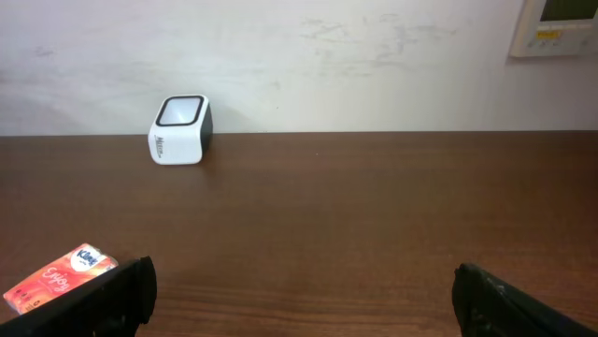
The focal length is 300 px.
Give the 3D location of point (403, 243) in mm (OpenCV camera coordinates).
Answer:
(120, 86, 340)

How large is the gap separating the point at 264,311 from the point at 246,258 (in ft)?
0.227

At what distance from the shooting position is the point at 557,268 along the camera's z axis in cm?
30.3

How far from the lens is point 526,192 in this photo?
0.417 meters

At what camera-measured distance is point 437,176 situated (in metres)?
0.462

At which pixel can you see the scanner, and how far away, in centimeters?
[180,130], 50.4 centimeters

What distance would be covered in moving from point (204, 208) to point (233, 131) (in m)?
0.264

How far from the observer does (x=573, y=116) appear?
583 mm

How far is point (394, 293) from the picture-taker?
11.20 inches

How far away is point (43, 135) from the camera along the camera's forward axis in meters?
0.678

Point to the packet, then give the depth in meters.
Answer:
(57, 277), 0.284 meters

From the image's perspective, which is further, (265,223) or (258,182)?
(258,182)

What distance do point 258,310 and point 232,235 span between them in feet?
0.361

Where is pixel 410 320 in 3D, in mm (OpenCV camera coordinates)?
(99, 132, 261)

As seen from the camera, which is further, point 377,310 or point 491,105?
point 491,105

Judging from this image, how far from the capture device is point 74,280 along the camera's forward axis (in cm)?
28.5

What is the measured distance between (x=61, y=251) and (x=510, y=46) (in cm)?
74.8

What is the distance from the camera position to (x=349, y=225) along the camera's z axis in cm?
37.1

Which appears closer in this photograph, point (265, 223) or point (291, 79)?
point (265, 223)
